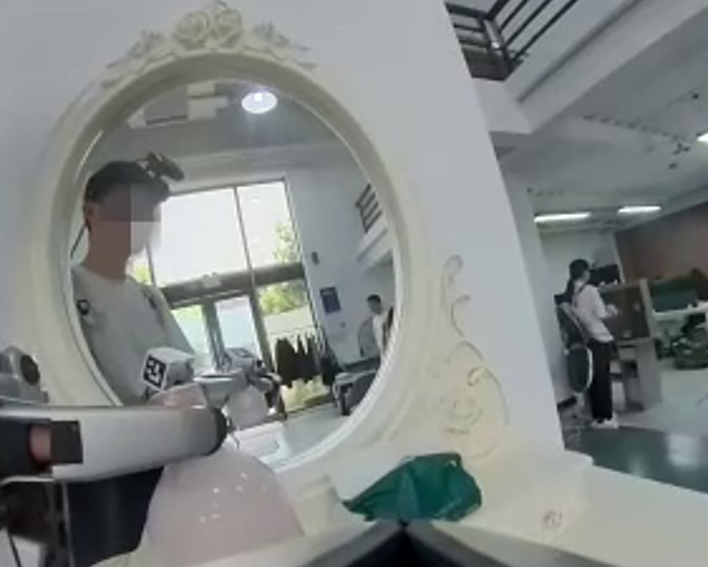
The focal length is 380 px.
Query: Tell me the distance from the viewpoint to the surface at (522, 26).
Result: Approximately 2523 millimeters.
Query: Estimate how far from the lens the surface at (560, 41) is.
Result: Roughly 2076 millimeters.
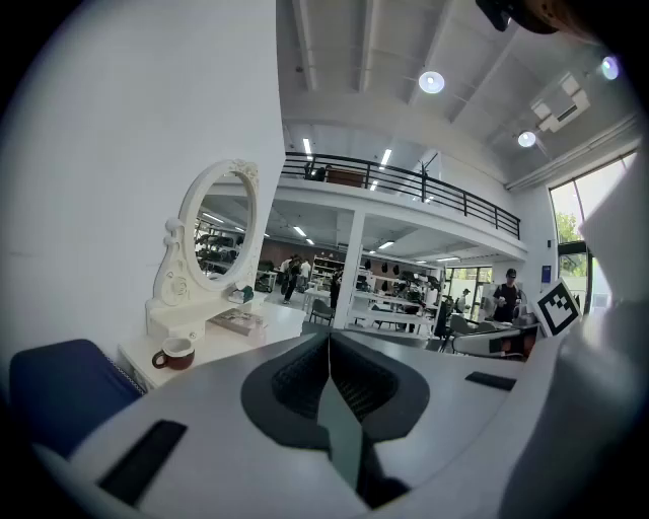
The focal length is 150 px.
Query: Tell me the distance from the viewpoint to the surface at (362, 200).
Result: Approximately 2834 millimeters.
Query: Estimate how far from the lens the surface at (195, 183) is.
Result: Roughly 430 millimeters.
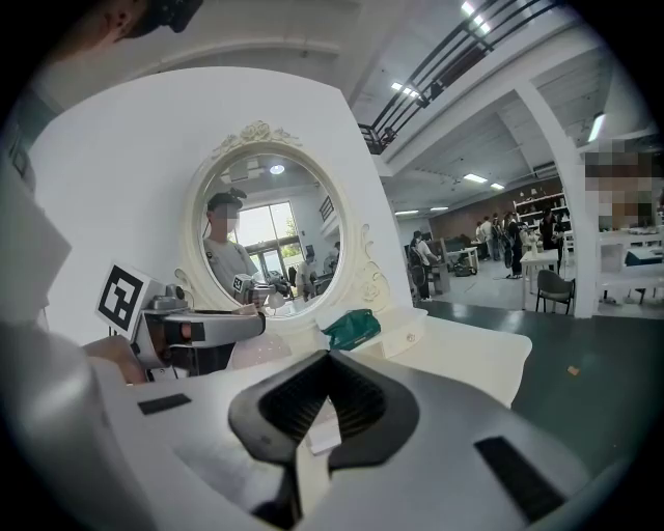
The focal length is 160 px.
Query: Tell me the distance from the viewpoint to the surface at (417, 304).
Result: Approximately 2979 millimeters.
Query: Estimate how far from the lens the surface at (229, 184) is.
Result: Roughly 414 millimeters.
